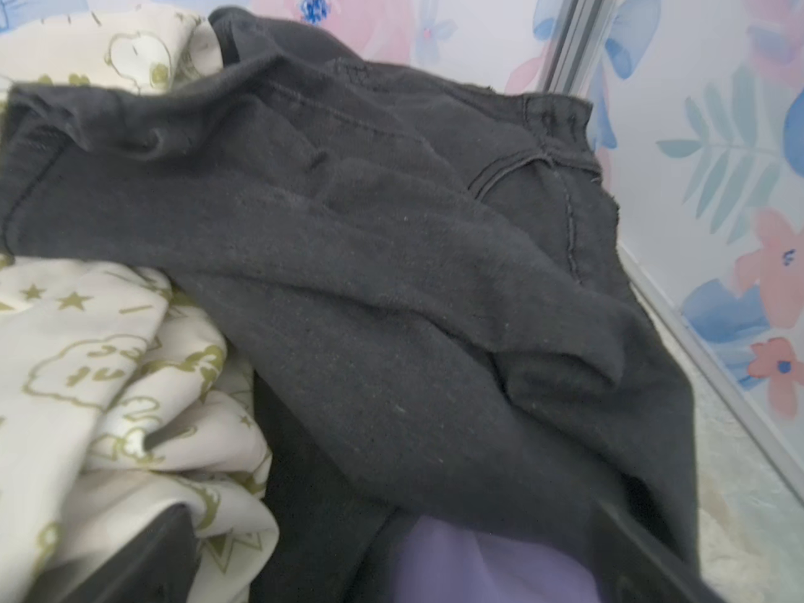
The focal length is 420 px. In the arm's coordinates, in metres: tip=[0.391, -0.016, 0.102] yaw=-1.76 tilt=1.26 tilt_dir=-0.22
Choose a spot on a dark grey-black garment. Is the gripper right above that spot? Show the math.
Dark grey-black garment: at (380, 217)
Spot straight below the gripper: (375, 591)
Offset right in the image ~ -0.003 m
Offset up in the image ~ 0.133 m
Image right, in the arm's axes = (cos(yaw), sin(yaw)) = (cos(-1.76), sin(-1.76)) = (-0.188, -0.982)
Image up, in the arm's axes = (-sin(yaw), cos(yaw)) = (0.982, -0.188)
Move = offset right * image right + offset up * image up = -0.003 * (-0.188, -0.982) + 0.133 * (0.982, -0.188) = (0.131, -0.022) m
Goal = tip + move = (0.391, -0.016) + (0.131, -0.022) = (0.522, -0.038) m
Length of the move = sqrt(0.131**2 + (-0.022)**2) = 0.133 m
Lined up (within 0.02 m)? 0.133 >= 0.02, so no
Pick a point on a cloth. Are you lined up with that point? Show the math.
Cloth: at (42, 405)
Spot straight below the gripper: (375, 591)
Offset right in the image ~ -0.086 m
Offset up in the image ~ 0.024 m
Image right, in the arm's axes = (cos(yaw), sin(yaw)) = (cos(-1.76), sin(-1.76)) = (-0.188, -0.982)
Image up, in the arm's axes = (-sin(yaw), cos(yaw)) = (0.982, -0.188)
Move = offset right * image right + offset up * image up = -0.086 * (-0.188, -0.982) + 0.024 * (0.982, -0.188) = (0.040, 0.080) m
Goal = tip + move = (0.391, -0.016) + (0.040, 0.080) = (0.431, 0.064) m
Length of the move = sqrt(0.040**2 + 0.080**2) = 0.089 m
Lined up (within 0.02 m)? 0.089 >= 0.02, so no
